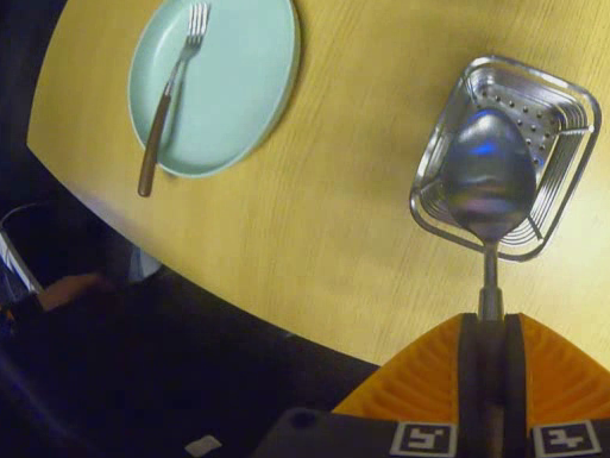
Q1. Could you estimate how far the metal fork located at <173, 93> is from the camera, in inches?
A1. 14.1 in

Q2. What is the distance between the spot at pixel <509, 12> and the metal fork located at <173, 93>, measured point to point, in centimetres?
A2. 31.9 cm

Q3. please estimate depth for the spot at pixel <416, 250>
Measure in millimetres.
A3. 281 mm

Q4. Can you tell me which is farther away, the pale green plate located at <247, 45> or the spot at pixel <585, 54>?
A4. The pale green plate located at <247, 45>

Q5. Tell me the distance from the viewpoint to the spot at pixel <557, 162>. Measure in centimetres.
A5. 21.4 cm

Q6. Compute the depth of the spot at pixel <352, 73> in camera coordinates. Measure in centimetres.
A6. 27.6 cm

